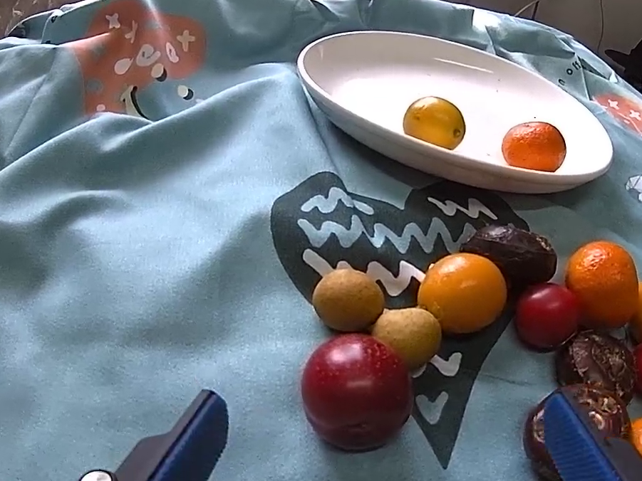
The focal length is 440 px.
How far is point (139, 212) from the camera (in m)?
0.200
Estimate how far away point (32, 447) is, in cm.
11.4
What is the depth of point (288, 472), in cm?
13.8
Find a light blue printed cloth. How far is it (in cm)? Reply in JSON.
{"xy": [105, 231], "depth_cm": 18.1}
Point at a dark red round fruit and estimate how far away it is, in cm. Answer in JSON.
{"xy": [354, 382], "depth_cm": 13.4}
